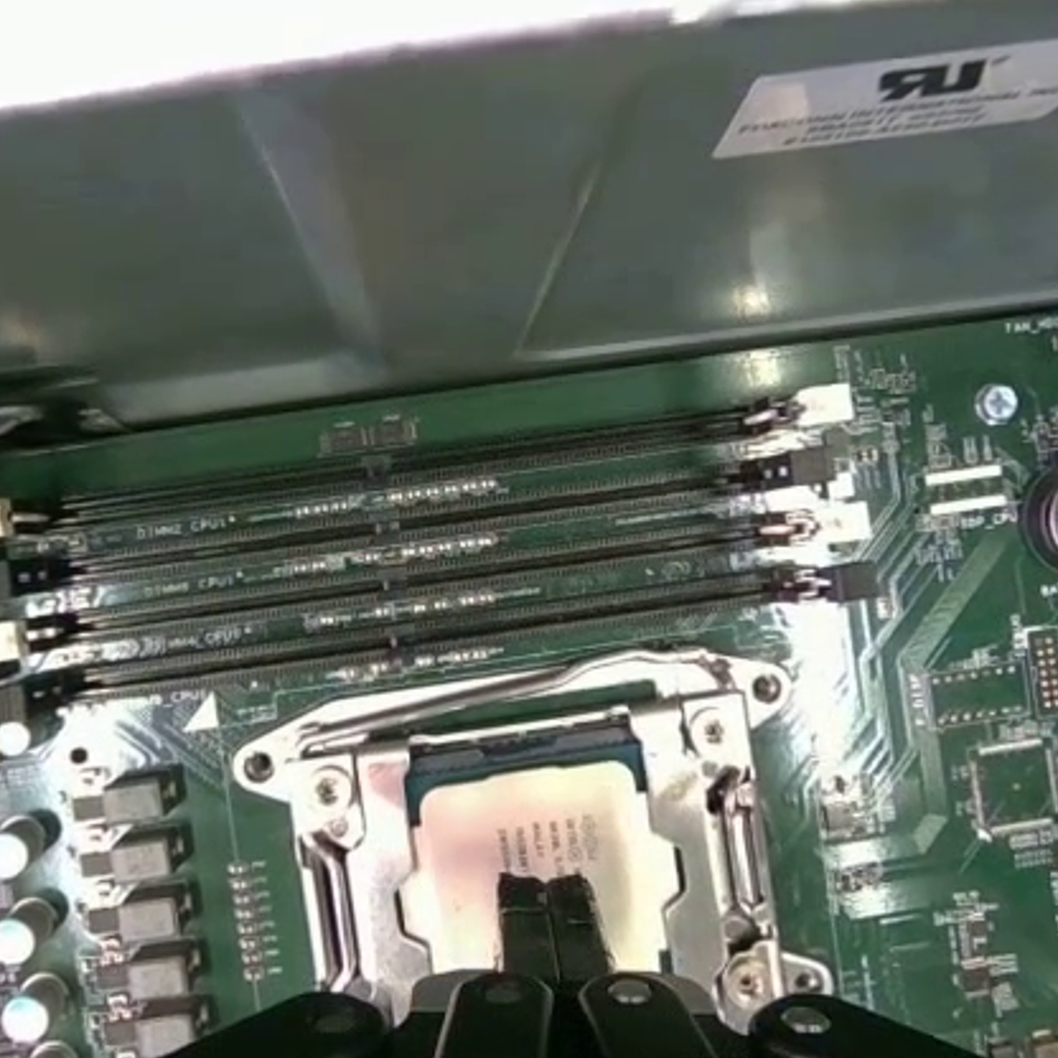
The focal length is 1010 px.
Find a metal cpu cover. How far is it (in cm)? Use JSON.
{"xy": [415, 804], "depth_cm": 17.7}
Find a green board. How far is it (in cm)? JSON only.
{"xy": [1008, 710], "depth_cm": 19.0}
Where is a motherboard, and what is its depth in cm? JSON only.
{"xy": [82, 754], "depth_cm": 18.1}
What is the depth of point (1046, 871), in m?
0.189
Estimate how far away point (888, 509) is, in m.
0.189
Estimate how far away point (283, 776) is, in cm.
18.2
